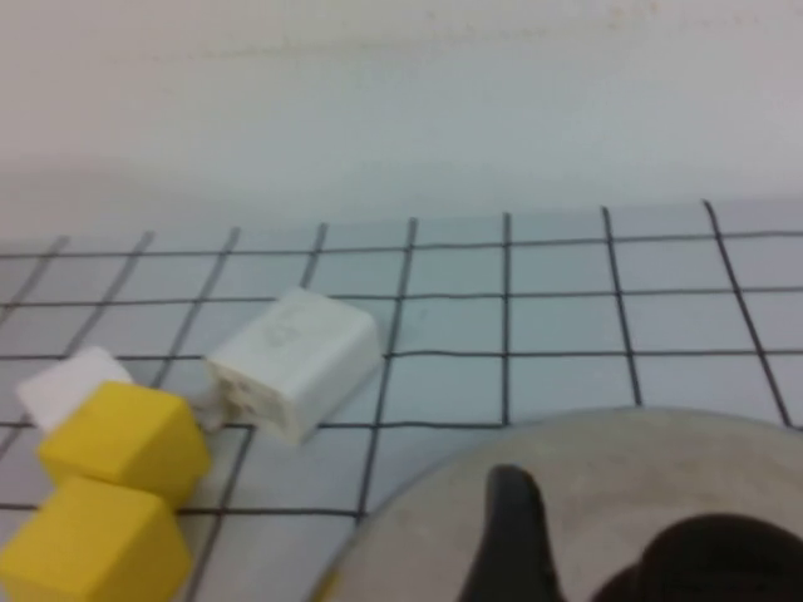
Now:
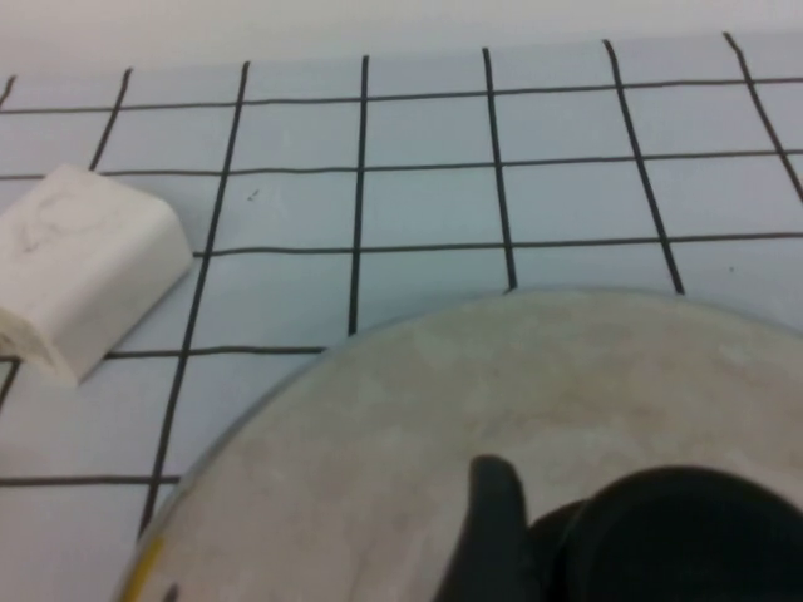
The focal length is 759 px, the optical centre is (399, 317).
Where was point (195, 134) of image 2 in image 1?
[376, 270]
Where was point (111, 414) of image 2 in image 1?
[326, 465]
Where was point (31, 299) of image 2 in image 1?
[277, 377]
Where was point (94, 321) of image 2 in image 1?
[316, 397]
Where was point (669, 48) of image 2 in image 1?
[761, 206]
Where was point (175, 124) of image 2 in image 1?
[360, 263]
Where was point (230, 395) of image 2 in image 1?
[413, 456]
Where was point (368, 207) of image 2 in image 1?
[513, 324]
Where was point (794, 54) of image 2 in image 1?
out of view
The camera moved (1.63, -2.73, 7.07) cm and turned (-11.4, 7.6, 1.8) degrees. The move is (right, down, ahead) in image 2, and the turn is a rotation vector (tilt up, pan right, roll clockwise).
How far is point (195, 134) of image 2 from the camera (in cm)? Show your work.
In image 1: (376, 270)
Lens distortion: small
With the camera's turn undone = (376, 270) rotated by (11.4, -7.6, -1.8) degrees = (267, 115)
Shift in x = 267 - 195 = 72 px
Pixels from centre = 267 - 399 = -132 px
Depth = (focal length × move right - pixels from centre × move ahead) / shift = (759 × 1.63 - (-132) × 7.07) / 72 = (1237.17 - (-933.24)) / 72 = 2170.41 / 72 = 30.1 cm
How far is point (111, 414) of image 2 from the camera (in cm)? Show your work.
In image 1: (326, 465)
Lens distortion: small
With the camera's turn undone = (326, 465) rotated by (11.4, -7.6, -1.8) degrees = (227, 317)
Shift in x = 227 - 111 = 116 px
Pixels from centre = 227 - 399 = -172 px
Depth = (focal length × move right - pixels from centre × move ahead) / shift = (759 × 1.63 - (-172) × 7.07) / 116 = (1237.17 - (-1216.04)) / 116 = 2453.21 / 116 = 21.1 cm
